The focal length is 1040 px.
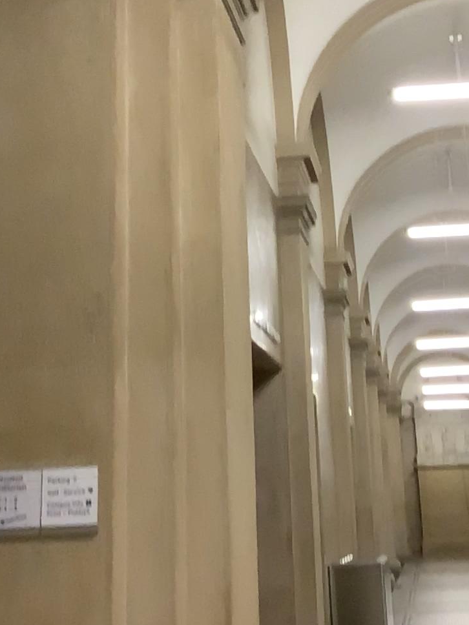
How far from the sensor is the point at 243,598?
4155mm

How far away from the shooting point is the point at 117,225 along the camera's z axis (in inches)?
163

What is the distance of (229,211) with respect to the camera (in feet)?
15.3

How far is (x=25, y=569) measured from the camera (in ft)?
12.8

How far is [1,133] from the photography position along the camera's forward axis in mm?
4245

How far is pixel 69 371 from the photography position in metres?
4.02

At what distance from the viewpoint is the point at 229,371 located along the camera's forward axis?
4.44m

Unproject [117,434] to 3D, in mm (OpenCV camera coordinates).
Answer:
(-436, 453, 3984)

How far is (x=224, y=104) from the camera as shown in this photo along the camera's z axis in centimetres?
474

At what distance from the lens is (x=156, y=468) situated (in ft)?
13.3
